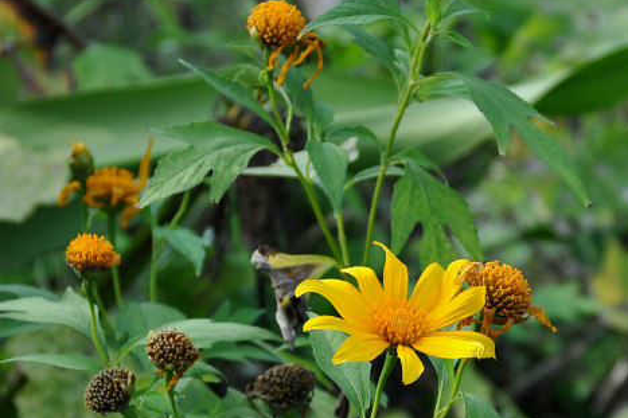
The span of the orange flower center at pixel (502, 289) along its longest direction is 3.2 centimetres.
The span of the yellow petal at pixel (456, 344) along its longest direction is 3.3 centimetres.
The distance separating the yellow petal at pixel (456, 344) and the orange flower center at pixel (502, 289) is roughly 4.0 centimetres.
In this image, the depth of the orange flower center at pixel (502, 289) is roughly 65.7 centimetres.
